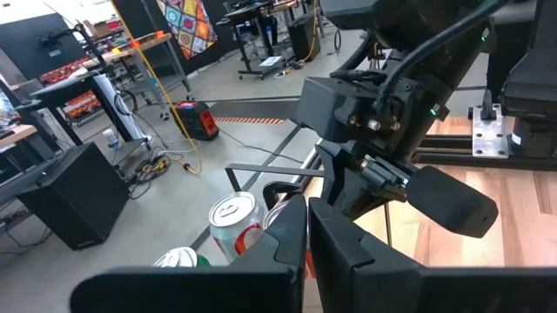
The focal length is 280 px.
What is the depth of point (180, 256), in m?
0.27
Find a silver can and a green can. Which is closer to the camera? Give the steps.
Silver can: at (237, 214), depth ≈ 30.3 cm
Green can: at (183, 256), depth ≈ 26.7 cm
Compare the depths: 26.7 < 30.3
Closer: green can
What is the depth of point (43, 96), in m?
2.49
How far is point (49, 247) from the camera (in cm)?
214.8
